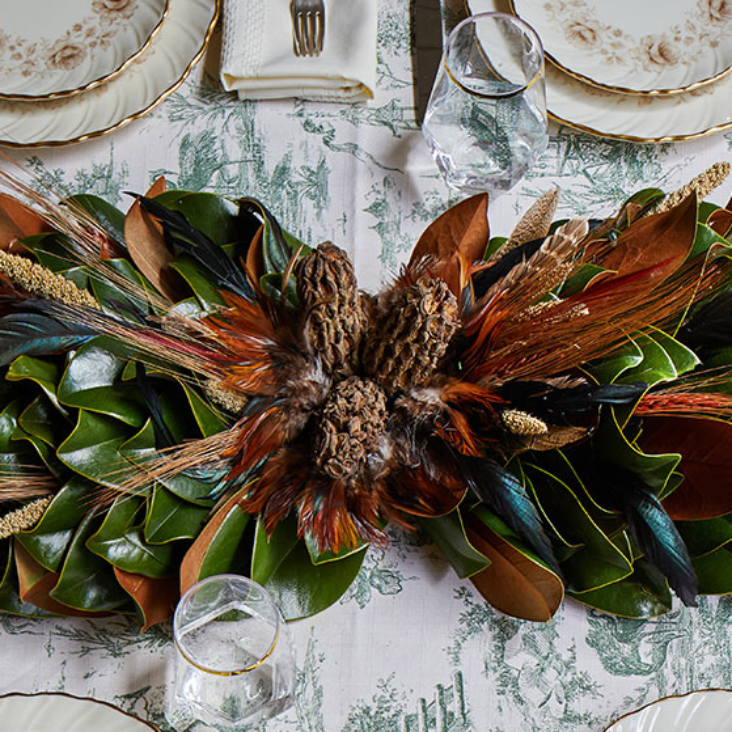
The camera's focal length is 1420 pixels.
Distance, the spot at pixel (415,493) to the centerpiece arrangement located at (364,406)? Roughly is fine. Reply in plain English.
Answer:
Looks like 89 mm.
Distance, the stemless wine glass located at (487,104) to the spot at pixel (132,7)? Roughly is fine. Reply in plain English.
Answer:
Looks like 283 mm.
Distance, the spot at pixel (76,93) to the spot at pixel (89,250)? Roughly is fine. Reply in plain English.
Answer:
Looks like 180 mm.
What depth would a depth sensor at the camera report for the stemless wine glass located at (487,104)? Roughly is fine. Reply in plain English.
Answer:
That's 1049 mm.
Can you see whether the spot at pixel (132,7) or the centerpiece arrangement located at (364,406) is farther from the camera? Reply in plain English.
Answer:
The spot at pixel (132,7) lies farther out.
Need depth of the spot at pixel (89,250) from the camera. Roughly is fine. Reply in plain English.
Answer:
The depth is 946 mm.
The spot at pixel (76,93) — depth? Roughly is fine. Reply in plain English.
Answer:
Roughly 1066 mm from the viewpoint.
